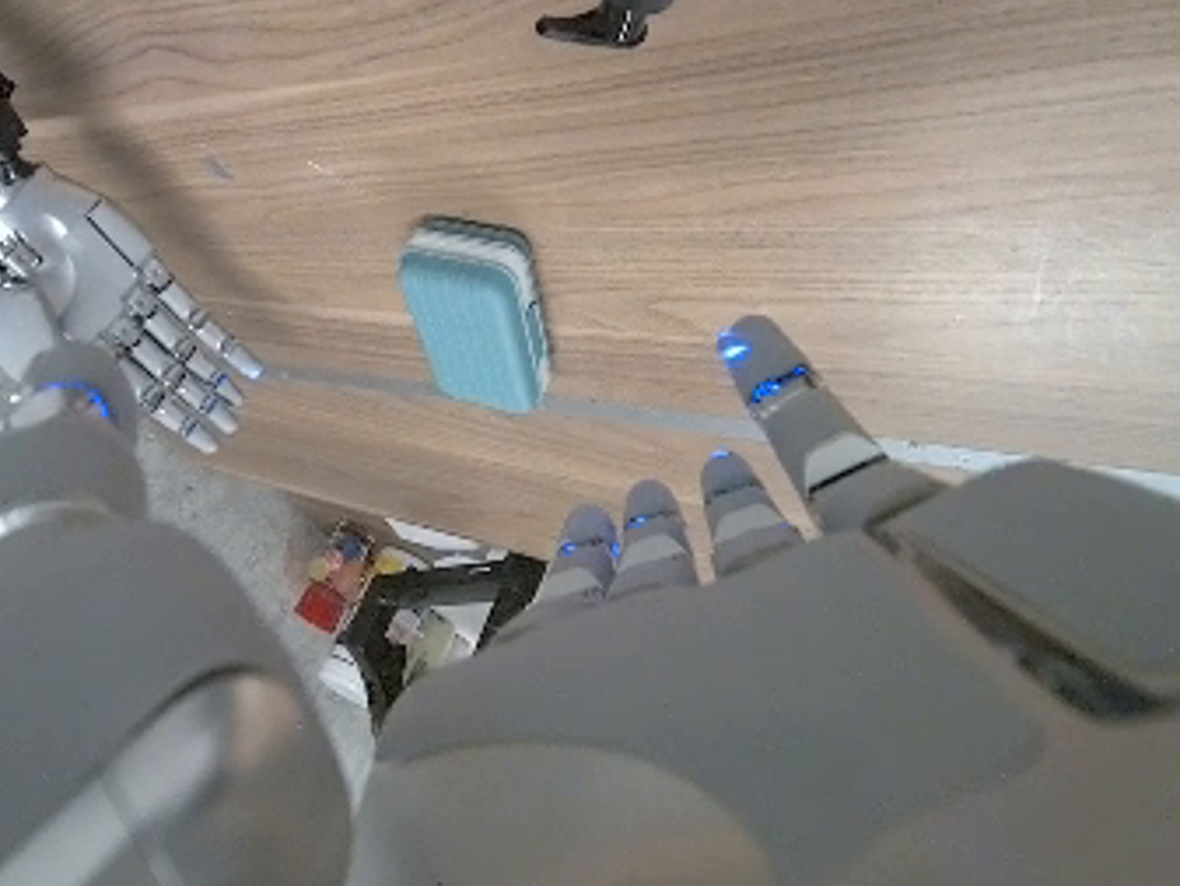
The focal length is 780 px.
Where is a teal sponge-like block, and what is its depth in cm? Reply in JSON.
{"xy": [467, 260], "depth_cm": 43.8}
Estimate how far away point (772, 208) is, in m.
0.36
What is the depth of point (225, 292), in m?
0.67
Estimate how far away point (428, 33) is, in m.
0.37
